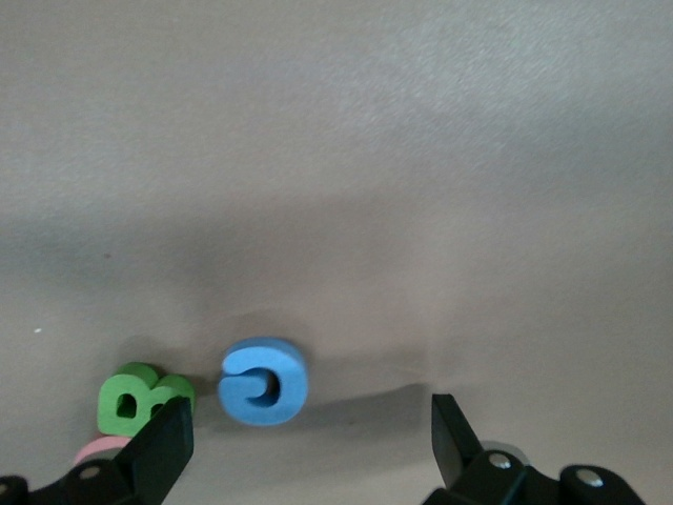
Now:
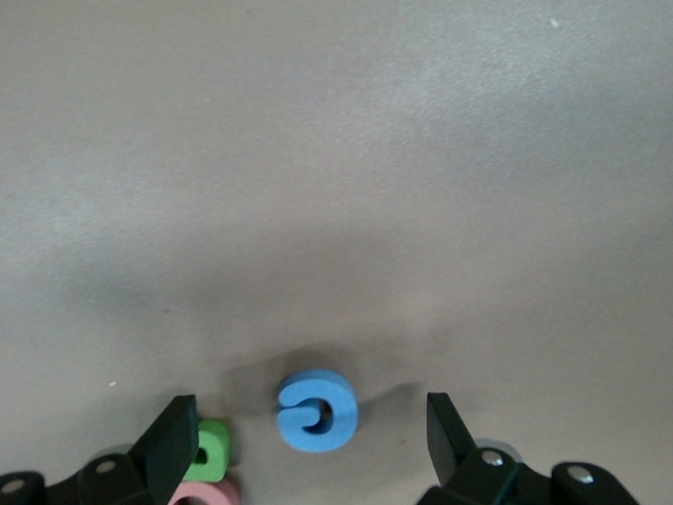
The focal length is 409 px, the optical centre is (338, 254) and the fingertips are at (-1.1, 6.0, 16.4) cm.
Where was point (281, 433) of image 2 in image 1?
[221, 402]
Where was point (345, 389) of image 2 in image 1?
[297, 362]
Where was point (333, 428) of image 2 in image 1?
[279, 402]
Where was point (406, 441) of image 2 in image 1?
[355, 422]
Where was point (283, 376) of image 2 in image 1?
[231, 340]
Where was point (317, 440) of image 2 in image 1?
[260, 413]
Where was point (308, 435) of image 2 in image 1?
[251, 406]
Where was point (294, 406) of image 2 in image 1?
[239, 374]
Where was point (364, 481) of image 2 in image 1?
[307, 460]
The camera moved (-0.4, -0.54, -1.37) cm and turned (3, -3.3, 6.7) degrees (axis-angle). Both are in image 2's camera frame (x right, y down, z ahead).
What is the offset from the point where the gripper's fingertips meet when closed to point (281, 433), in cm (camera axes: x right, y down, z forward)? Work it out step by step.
In image 1: (221, 402)
Lens distortion: small
Corrected for the turn = (221, 402) rotated by (-3, 3.3, -6.7) degrees = (263, 436)
Shift in x = 263 - 281 = -18 px
Pixels from centre = 263 - 338 = -75 px
Depth = (focal length * move right - pixels from centre * move ahead) / shift = (409 * (-0.4) - (-75) * (-1.37)) / (-18) = (-163.6 - 102.75) / (-18) = -266.35 / (-18) = 14.8 cm
Right of the camera = (x - centre x) * depth / focal length = (281 - 338) * 14.8 / 409 = -2.1 cm
Down from the camera = (y - centre y) * depth / focal length = (433 - 254) * 14.8 / 409 = 6.5 cm
Offset = (right, down, depth) - fingertips = (-2.1, 6.5, 14.8) - (-1.1, 6.0, 16.4) = (-1.0, 0.5, -1.6) cm
If I closed now, would that point be between the fingertips? yes
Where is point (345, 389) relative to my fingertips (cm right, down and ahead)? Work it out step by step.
In image 1: (297, 362)
Lens distortion: small
Corrected for the turn = (297, 362) rotated by (-3, 3.3, -6.7) degrees = (334, 388)
Shift in x = 334 - 345 = -11 px
Pixels from centre = 334 - 338 = -4 px
Depth = (focal length * move right - pixels from centre * move ahead) / shift = (409 * (-0.4) - (-4) * (-1.37)) / (-11) = (-163.6 - 5.48) / (-11) = -169.08 / (-11) = 15.4 cm
Right of the camera = (x - centre x) * depth / focal length = (345 - 338) * 15.4 / 409 = 0.3 cm
Down from the camera = (y - centre y) * depth / focal length = (389 - 254) * 15.4 / 409 = 5.1 cm
Offset = (right, down, depth) - fingertips = (0.3, 5.1, 15.4) - (-1.1, 6.0, 16.4) = (1.4, -0.9, -1.0) cm
If I closed now, would that point be between the fingertips? yes
